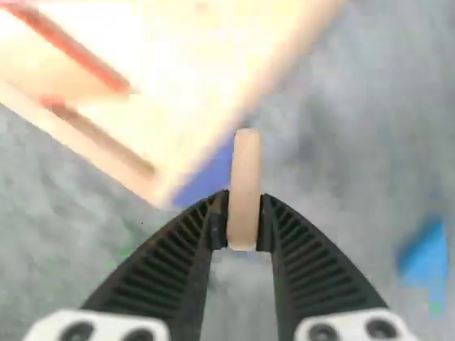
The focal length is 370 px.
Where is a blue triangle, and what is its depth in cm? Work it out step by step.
Location: (424, 254)
Edges: (399, 263), (448, 263)
Apparent size = 448 - 399 = 49 px
Actual size ≈ 2.8 cm
Depth = focal length × actual size / apparent size = 370 × 2.8 / 49 = 21.1 cm
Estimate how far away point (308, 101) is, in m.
0.166
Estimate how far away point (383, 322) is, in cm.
7.5
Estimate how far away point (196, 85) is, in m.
0.156
